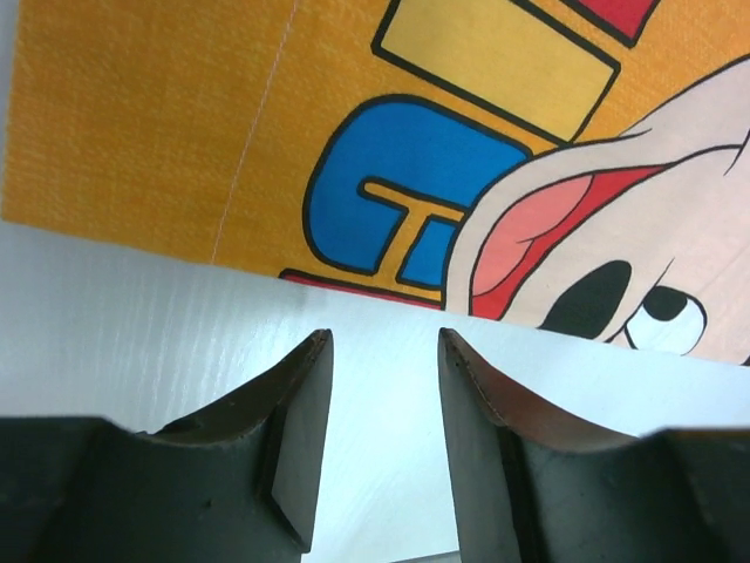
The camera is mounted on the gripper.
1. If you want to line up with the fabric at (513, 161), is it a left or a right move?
right
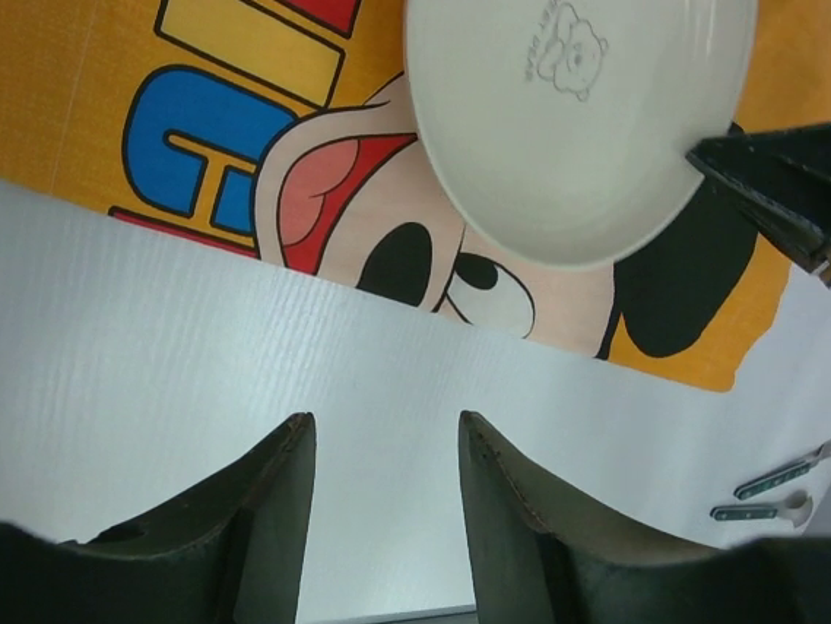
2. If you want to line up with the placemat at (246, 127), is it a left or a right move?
left
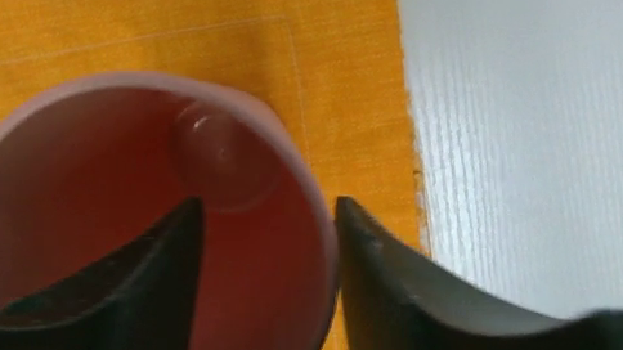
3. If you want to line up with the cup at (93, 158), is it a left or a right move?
left
